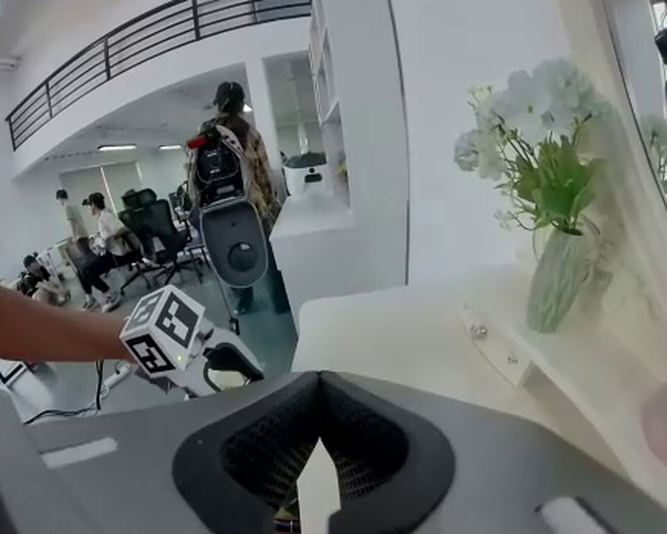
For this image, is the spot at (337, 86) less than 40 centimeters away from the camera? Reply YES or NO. NO
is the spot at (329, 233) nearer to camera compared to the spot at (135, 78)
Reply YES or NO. YES
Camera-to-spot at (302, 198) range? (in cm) Roughly 172.8 centimeters
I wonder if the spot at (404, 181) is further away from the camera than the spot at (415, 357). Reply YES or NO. YES
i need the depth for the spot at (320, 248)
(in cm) Roughly 104.1 centimeters
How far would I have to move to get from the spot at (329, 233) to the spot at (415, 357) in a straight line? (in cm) Roughly 73.6 centimeters
